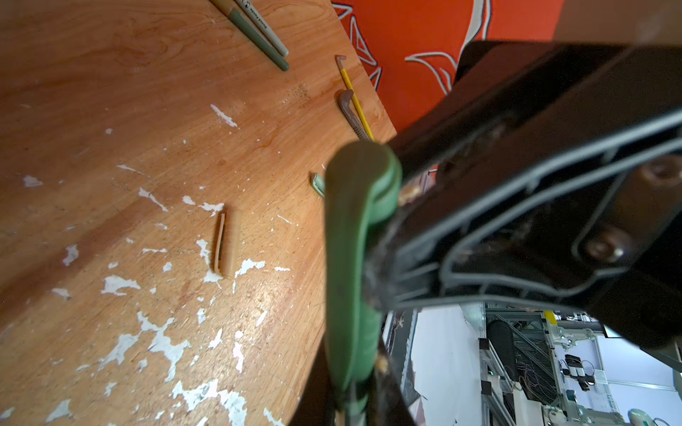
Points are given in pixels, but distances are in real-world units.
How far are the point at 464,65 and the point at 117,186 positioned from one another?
224mm

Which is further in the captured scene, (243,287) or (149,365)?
(243,287)

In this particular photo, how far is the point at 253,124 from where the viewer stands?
10.58 inches

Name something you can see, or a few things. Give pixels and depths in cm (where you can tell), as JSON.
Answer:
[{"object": "green pen cap", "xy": [351, 240]}, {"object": "beige cap", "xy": [226, 243], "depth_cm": 20.9}]

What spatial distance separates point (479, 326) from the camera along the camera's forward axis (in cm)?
74.2

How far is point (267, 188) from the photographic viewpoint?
10.40 inches

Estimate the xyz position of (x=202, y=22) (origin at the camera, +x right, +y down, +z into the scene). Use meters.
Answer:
(-0.150, -0.177, 0.248)

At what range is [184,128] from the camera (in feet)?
0.696

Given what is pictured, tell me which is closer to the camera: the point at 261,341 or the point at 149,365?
the point at 149,365

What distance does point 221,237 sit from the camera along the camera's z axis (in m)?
0.209

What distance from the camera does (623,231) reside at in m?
0.061

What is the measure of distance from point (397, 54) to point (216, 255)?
56.6cm

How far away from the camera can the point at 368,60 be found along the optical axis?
1.945 feet

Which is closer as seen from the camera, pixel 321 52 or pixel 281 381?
pixel 281 381

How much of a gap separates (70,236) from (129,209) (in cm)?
3.2

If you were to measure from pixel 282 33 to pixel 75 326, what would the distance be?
1.193 ft

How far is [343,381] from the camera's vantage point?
63 millimetres

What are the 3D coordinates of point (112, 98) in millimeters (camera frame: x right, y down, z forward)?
(-175, -74, 178)
